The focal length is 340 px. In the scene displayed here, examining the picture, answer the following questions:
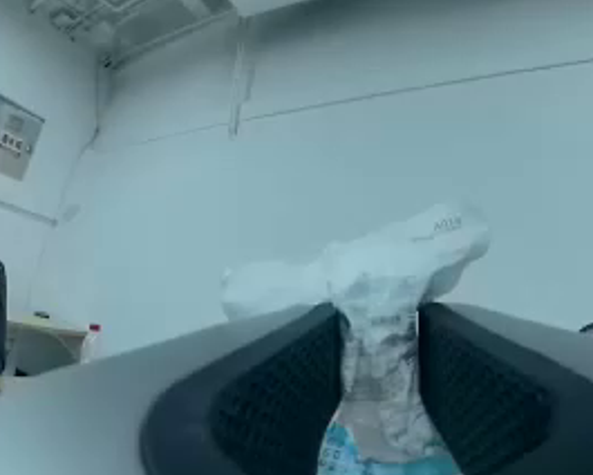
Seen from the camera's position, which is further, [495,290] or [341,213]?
[341,213]

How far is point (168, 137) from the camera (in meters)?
2.43

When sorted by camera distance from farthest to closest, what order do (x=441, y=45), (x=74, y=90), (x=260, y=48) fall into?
(x=74, y=90), (x=260, y=48), (x=441, y=45)

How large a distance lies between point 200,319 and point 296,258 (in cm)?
66.5

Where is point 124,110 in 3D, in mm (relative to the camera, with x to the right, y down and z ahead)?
(-1606, -1049, 2888)

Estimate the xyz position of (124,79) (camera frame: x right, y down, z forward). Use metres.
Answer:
(-1.791, -1.451, 3.086)

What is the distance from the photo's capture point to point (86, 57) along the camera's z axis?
284.4 cm

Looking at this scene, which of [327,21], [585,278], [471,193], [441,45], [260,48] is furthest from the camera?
[260,48]

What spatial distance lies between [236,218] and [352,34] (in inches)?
51.46

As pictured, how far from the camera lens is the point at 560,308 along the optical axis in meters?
1.07

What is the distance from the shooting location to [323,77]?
1.84 metres

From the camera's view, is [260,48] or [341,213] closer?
[341,213]

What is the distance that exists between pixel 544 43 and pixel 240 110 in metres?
1.85

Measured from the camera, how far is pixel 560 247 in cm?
109.2

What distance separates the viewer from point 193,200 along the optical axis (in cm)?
213.8

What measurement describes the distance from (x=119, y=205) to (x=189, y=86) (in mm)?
1035

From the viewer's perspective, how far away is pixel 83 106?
2.94 m

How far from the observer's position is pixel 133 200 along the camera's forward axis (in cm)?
246.6

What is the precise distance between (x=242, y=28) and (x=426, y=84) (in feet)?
4.74

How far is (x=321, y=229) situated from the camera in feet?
5.42

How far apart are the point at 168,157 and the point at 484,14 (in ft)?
7.42

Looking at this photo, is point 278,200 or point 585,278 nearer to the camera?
point 585,278

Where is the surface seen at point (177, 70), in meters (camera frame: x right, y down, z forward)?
(-1.052, -1.327, 2.621)
